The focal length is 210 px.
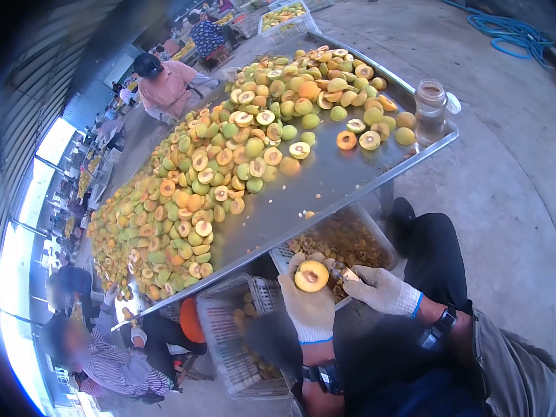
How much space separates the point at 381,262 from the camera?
0.726m

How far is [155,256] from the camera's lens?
2.454 feet

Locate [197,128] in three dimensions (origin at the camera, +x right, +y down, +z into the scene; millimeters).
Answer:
(-308, -297, 726)

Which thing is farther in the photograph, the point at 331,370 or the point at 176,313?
the point at 176,313

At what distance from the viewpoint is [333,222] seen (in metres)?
0.925

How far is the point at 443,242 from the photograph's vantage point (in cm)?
35.3

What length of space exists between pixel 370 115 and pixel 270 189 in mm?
412

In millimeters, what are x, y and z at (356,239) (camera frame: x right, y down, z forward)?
(310, 124, 803)

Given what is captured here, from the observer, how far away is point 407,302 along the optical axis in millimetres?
282

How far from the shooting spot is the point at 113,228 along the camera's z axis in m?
0.920

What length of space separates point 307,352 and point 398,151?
0.576 metres

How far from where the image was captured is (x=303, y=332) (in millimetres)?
335

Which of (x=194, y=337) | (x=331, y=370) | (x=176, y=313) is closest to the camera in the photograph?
(x=331, y=370)

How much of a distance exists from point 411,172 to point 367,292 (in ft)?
2.791

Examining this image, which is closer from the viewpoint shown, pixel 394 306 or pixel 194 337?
pixel 394 306

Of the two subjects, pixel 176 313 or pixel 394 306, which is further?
pixel 176 313

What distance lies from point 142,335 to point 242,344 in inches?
21.72

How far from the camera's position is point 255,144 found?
0.714 meters

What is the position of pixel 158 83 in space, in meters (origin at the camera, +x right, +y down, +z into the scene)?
(-0.948, -0.955, 1.258)

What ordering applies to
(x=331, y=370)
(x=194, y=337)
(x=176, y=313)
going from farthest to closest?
(x=176, y=313), (x=194, y=337), (x=331, y=370)

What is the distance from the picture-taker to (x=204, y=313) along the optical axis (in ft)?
2.986

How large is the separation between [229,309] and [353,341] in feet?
2.517

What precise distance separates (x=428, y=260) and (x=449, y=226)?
0.110m
